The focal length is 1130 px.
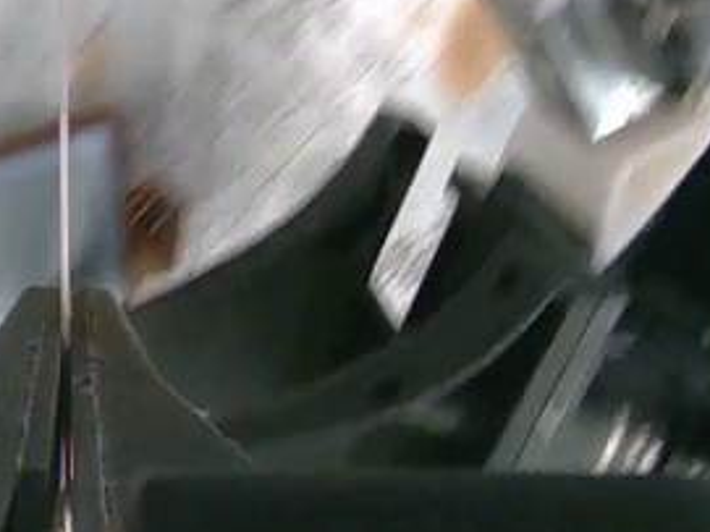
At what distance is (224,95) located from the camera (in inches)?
14.25

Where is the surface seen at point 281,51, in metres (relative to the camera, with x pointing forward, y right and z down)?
(0.376, -0.025, -0.072)

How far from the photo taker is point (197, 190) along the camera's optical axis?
0.366 metres

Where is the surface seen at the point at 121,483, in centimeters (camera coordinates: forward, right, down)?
(7.9, -1.7, 1.5)

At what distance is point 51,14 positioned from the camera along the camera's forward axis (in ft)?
0.970

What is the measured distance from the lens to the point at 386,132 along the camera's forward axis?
1.028 ft

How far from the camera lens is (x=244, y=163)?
1.249 feet

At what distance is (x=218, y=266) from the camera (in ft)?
1.026

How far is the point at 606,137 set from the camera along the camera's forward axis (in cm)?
26.4

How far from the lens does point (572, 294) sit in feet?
0.773

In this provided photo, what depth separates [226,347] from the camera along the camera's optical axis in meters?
0.318

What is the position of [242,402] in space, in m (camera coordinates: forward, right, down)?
(0.325, -0.033, 0.038)
